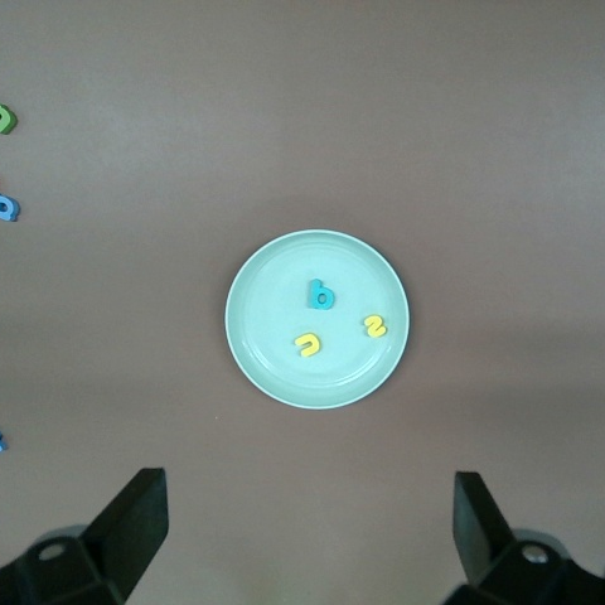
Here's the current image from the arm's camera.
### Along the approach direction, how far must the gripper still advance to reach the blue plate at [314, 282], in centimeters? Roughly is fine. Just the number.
38

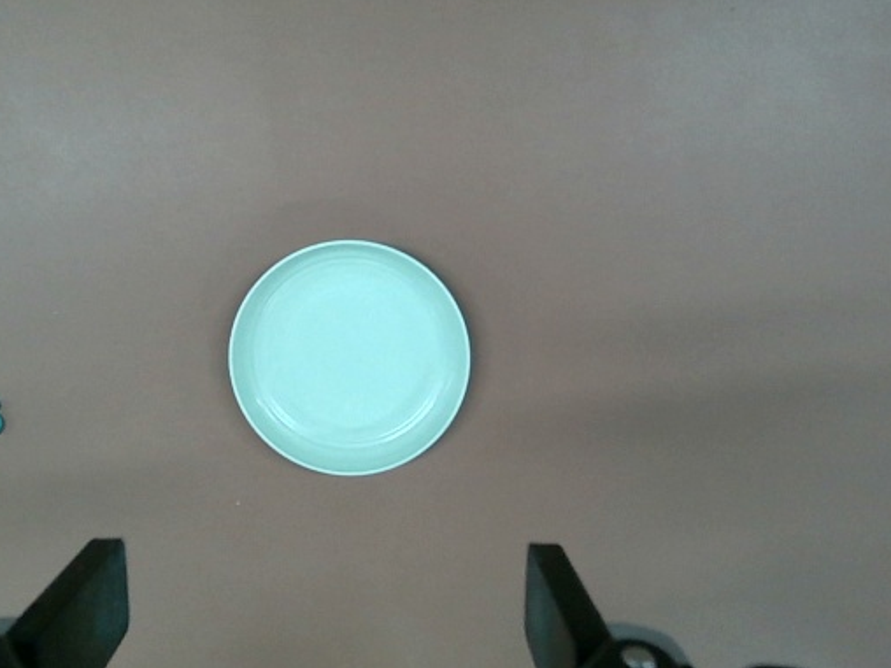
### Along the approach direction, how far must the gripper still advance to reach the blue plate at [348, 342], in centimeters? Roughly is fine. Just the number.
41

